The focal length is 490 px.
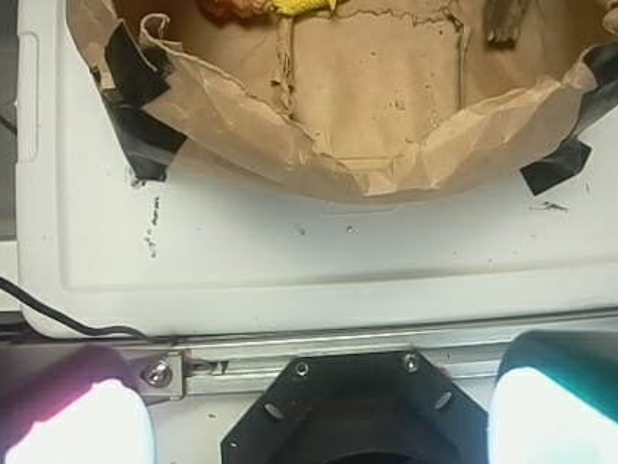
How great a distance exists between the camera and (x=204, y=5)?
27.9cm

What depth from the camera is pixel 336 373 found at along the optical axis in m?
0.269

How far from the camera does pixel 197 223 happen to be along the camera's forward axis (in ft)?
0.938

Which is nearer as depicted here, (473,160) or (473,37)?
(473,160)

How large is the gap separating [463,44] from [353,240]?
13.6 centimetres

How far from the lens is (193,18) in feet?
0.949

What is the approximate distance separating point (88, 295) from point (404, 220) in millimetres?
192

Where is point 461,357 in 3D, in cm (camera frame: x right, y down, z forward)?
(8.8, 7.3, 28.2)

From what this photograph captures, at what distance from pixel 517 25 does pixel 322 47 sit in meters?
0.118

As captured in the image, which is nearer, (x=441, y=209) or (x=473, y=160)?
(x=473, y=160)

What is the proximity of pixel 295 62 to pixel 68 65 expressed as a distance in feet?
0.463

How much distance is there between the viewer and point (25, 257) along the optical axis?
0.286 m

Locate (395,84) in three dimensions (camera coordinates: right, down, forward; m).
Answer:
(0.053, -0.090, 0.292)

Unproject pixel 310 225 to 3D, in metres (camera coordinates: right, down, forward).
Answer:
(0.001, -0.004, 0.285)

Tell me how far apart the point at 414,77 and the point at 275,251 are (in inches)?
5.34

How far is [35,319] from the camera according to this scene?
286 millimetres

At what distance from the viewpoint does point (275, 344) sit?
284mm

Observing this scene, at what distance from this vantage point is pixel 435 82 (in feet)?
0.953

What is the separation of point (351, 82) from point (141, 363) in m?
0.207

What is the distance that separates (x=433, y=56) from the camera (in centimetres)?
29.1

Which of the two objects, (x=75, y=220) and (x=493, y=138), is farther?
(x=75, y=220)
